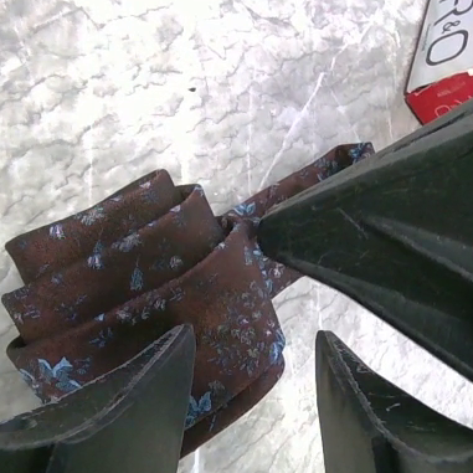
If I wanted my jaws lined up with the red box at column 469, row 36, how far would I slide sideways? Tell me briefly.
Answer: Roughly 12.1 cm to the right.
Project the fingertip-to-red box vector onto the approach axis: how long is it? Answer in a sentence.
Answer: The red box is 21.6 cm ahead.
